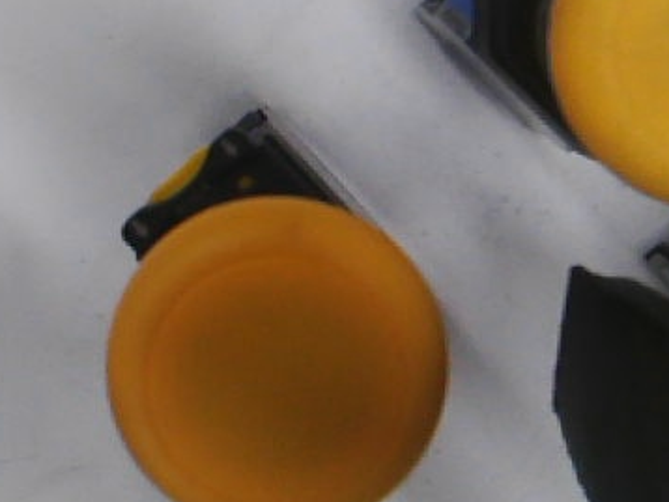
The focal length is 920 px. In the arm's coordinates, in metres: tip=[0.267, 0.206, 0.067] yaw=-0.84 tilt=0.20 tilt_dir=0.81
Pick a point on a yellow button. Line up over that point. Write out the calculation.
Yellow button: pixel (277, 361)
Going straight down, the gripper lands at: (241, 397)
Gap right in the picture ≈ 0.003 m
Gap up in the picture ≈ 0.011 m
Picture right, in the arm's axes = (cos(yaw), sin(yaw)) = (cos(-0.84), sin(-0.84)) = (0.667, -0.745)
Picture up, in the arm's axes = (-sin(yaw), cos(yaw)) = (0.745, 0.667)
Move = gap right * picture right + gap up * picture up = 0.003 * (0.667, -0.745) + 0.011 * (0.745, 0.667) = (0.010, 0.005) m
New position = tip + move = (0.267, 0.206) + (0.010, 0.005) = (0.277, 0.211) m
Length of the move = sqrt(0.010^2 + 0.005^2) = 0.011 m
Lined up already (within 0.02 m)? 0.011 < 0.02, so yes
